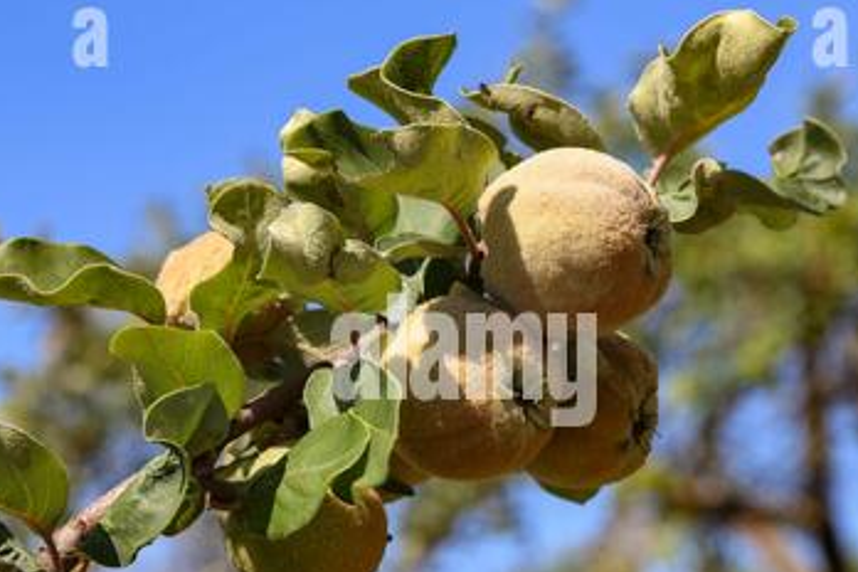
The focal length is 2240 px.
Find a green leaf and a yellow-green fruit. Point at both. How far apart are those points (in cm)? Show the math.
Green leaf: pixel (55, 277), depth ≈ 83.6 cm
Yellow-green fruit: pixel (575, 237), depth ≈ 82.1 cm
Difference in the image plane ≈ 19.4 cm
Depth difference = 83.6 - 82.1 = 1.5 cm
Distance = sqrt(difference in the image plane^2 + depth difference^2) = sqrt(19.4^2 + 1.5^2) = 19.5 cm
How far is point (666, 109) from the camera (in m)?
0.880
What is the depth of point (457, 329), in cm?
80.6
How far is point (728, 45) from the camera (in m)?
0.865
